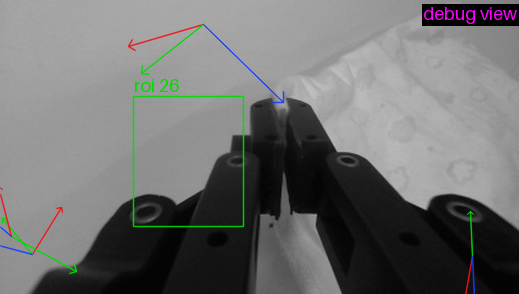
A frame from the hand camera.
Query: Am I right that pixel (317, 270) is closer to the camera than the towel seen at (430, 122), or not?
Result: Yep
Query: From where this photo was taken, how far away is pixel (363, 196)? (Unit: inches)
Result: 2.5 in
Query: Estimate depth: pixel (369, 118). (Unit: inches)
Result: 6.9 in
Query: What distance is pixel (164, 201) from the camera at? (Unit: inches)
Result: 2.7 in
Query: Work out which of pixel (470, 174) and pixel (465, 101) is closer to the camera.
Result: Pixel (470, 174)
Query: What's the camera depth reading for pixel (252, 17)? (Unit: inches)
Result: 8.3 in
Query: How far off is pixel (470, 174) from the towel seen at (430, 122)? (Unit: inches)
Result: 1.6 in
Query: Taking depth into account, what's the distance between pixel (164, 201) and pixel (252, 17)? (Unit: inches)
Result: 7.3 in
